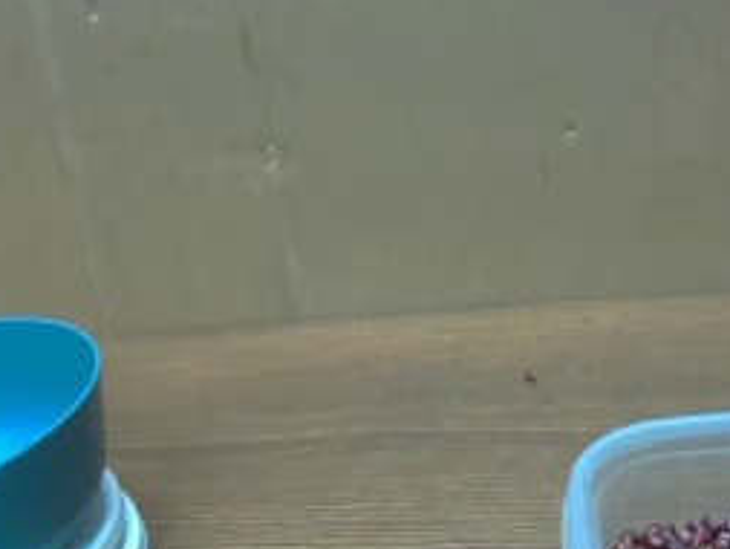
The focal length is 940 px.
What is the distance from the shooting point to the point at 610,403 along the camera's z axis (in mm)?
494

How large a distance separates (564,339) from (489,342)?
45 millimetres

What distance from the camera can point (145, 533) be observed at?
1.357ft

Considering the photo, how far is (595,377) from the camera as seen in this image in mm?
519

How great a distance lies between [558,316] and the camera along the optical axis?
598mm

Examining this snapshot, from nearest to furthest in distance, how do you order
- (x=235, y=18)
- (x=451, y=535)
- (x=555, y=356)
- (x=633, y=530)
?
1. (x=633, y=530)
2. (x=451, y=535)
3. (x=555, y=356)
4. (x=235, y=18)

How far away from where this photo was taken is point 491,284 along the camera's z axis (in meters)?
0.622

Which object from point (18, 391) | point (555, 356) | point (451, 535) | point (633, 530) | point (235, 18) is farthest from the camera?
point (235, 18)

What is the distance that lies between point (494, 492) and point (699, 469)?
123 millimetres

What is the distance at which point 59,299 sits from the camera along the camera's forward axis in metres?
0.676

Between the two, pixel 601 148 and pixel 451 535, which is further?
pixel 601 148

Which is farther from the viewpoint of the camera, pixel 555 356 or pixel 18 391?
pixel 555 356

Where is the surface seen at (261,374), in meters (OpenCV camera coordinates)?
(-0.065, 0.063, 0.584)

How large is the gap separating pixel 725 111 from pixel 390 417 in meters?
0.269

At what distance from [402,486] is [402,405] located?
0.079 m

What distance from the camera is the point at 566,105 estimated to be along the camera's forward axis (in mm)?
577

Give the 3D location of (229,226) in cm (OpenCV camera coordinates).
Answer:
(-9.2, -3.2, 63.8)

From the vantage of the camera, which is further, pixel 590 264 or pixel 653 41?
pixel 590 264

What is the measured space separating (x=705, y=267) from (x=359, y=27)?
262 mm

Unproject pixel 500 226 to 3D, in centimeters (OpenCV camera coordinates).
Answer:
(8.7, -3.0, 60.9)

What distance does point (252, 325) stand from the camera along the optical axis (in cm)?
65.9

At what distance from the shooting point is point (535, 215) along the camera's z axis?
60.2 cm

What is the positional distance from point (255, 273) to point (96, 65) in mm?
170
